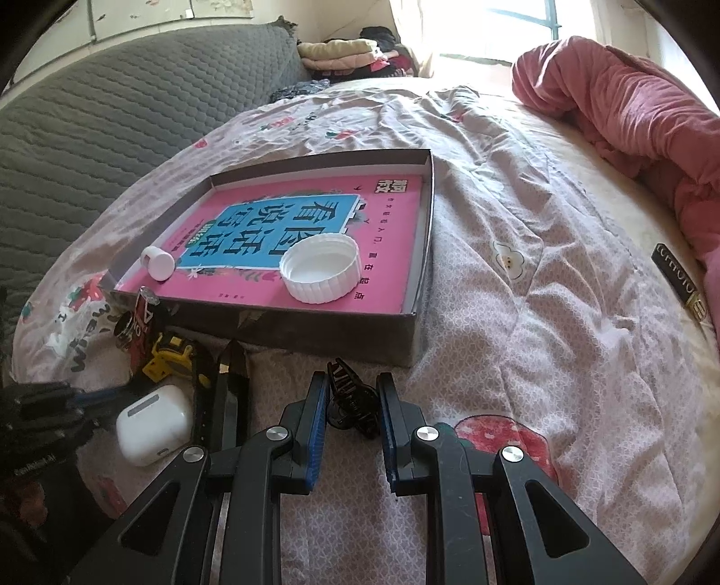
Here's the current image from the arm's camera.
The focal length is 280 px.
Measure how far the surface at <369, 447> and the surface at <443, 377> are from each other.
1.9 inches.
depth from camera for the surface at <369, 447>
4.6 inches.
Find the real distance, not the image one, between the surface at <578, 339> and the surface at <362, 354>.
4.9 inches.
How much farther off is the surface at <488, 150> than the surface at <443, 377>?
7.6 inches.
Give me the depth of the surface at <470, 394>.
4.7 inches.
